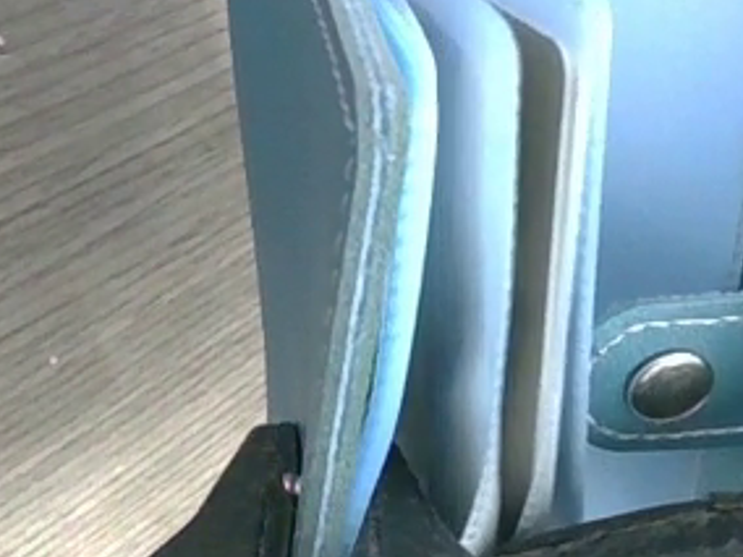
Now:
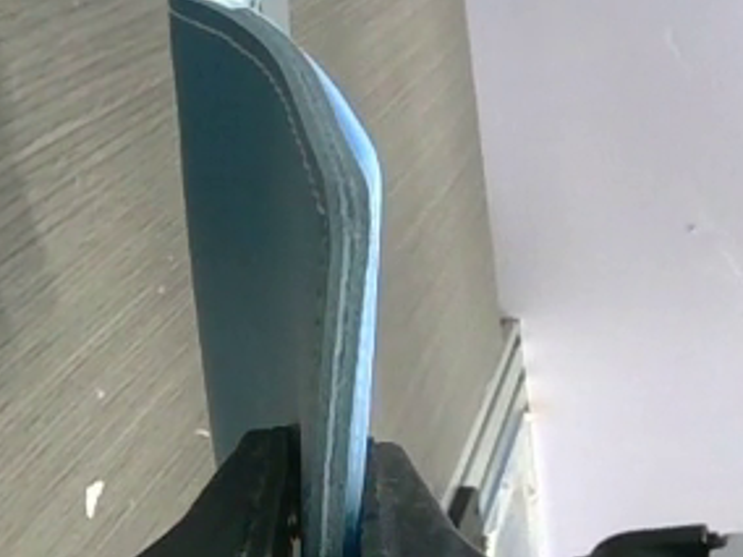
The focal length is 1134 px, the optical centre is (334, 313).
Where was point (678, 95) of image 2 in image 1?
out of view
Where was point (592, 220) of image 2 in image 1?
out of view
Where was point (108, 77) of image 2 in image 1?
out of view
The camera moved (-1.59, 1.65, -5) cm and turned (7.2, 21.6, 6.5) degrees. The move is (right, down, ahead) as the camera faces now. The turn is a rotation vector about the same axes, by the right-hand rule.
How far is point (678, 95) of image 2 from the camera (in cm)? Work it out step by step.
In image 1: out of view, so can't triangulate
Depth by eye ≈ 73.6 cm
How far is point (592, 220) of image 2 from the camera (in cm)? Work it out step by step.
In image 1: out of view, so can't triangulate
Depth by eye ≈ 79.1 cm
